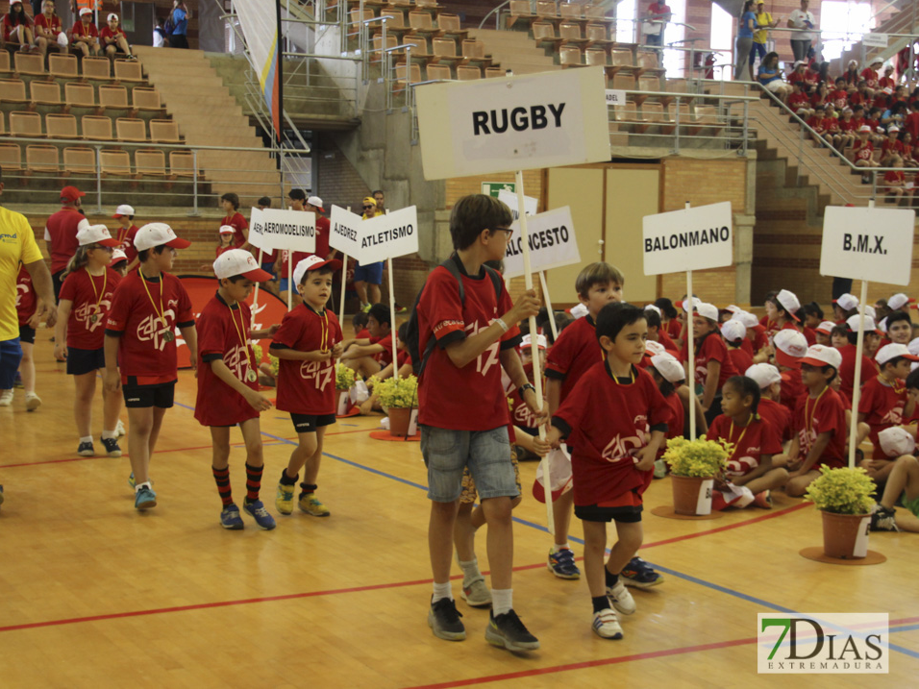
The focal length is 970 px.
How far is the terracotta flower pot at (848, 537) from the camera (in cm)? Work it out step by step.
Endpoints: (822, 531), (868, 531)
Real size ~ 27.3 cm
Apparent size = 868 - 822 = 46 px
Distance = focal length * real size / apparent size = 970 * 27.3 / 46 = 575.7 cm
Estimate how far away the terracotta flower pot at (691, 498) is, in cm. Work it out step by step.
Endpoints: (672, 495), (711, 495)
Real size ~ 26.9 cm
Apparent size = 711 - 672 = 39 px
Distance = focal length * real size / apparent size = 970 * 26.9 / 39 = 669.1 cm
